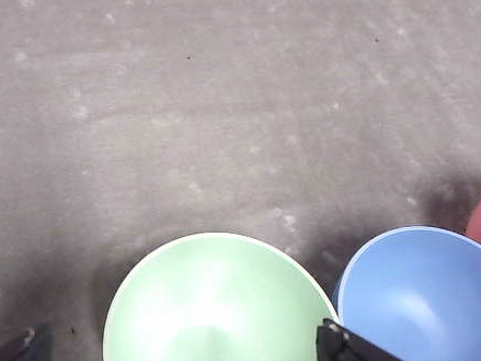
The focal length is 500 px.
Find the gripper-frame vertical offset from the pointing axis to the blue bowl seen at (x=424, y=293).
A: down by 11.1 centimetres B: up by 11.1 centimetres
A
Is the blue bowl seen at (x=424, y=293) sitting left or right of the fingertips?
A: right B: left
A
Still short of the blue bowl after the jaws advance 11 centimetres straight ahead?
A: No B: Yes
B
